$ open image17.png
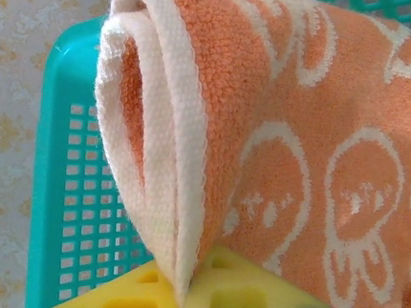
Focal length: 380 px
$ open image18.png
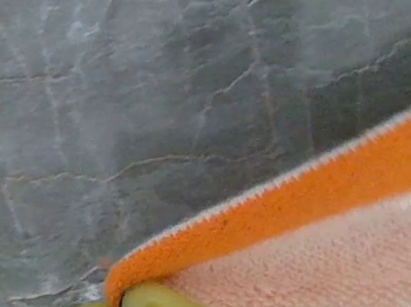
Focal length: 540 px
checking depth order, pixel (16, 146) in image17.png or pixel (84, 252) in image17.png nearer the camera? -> pixel (84, 252) in image17.png
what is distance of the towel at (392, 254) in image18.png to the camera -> 10.8 cm
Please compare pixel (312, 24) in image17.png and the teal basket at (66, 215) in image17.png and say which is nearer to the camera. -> pixel (312, 24) in image17.png
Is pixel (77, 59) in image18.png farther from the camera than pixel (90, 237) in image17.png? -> no
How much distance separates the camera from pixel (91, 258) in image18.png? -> 12.5 cm
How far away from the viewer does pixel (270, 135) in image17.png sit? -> 10.7 cm
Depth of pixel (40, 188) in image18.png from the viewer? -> 12.2 cm
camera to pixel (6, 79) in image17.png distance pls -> 32.4 cm
